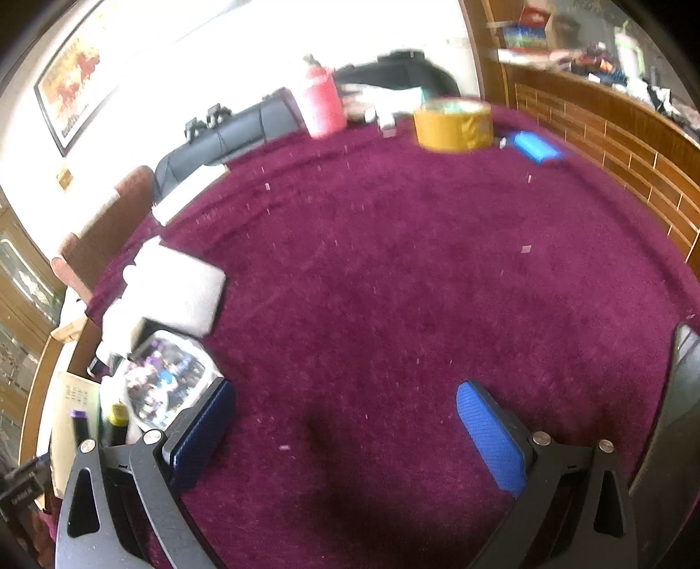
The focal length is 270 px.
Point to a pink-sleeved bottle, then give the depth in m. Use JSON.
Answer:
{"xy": [322, 103], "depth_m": 0.371}

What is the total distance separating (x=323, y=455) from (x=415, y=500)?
0.047 metres

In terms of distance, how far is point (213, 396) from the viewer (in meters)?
0.092

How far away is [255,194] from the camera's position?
329 mm

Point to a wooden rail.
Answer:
(613, 145)

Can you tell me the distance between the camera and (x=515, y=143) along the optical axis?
9.01 inches

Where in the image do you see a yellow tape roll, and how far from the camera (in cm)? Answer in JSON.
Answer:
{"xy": [453, 125], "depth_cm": 23.0}

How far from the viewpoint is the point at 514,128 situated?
0.844 feet

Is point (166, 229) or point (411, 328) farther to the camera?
point (166, 229)

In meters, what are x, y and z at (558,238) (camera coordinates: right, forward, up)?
(0.148, 0.140, 0.044)

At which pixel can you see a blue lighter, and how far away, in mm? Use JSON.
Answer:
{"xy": [536, 147], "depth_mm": 198}

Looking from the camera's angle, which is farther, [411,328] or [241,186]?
[241,186]

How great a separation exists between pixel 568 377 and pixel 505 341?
0.040 m

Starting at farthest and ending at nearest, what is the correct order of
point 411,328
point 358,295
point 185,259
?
point 185,259 → point 358,295 → point 411,328

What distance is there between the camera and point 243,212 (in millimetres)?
303

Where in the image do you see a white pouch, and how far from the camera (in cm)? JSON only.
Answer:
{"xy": [175, 289], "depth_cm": 18.4}

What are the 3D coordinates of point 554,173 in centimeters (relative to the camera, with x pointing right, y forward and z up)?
(20.9, 18.5, 12.9)

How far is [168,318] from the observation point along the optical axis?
17.1cm

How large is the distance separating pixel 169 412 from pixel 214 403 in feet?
0.184

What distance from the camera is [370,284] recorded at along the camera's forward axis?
0.548 feet

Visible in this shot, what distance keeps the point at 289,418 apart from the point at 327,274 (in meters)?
0.099

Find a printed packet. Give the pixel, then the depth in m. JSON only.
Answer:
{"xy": [166, 381], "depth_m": 0.133}

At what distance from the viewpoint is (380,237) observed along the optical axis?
0.630 feet
